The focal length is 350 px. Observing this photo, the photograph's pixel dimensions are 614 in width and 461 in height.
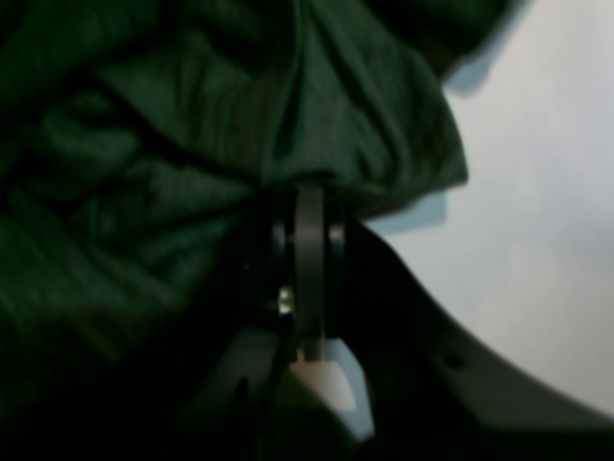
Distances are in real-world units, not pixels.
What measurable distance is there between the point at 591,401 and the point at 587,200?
0.058 metres

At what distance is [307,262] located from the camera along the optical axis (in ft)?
0.303

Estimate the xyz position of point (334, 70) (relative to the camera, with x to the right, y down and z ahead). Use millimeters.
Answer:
(8, -47, 103)

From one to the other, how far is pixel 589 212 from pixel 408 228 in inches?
1.99

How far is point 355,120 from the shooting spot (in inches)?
4.09

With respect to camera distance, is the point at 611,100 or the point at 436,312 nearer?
the point at 436,312

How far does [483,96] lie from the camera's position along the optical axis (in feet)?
0.342

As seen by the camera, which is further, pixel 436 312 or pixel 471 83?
pixel 471 83

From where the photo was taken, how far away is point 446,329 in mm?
64

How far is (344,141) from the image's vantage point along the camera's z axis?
104mm

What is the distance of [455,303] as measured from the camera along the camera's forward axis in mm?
108

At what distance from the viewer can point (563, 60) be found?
9.9cm

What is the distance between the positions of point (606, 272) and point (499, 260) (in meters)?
0.028

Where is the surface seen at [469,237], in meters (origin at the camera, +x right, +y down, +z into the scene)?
(0.050, 0.002, 0.106)

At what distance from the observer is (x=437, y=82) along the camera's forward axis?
0.330 ft

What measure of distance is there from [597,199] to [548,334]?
0.041m

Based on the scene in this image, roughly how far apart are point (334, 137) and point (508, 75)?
0.181 ft

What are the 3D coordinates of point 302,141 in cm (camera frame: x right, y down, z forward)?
(-0.1, -2.6, 10.3)

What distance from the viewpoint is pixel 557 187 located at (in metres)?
0.099

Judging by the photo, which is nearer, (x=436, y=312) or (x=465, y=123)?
(x=436, y=312)
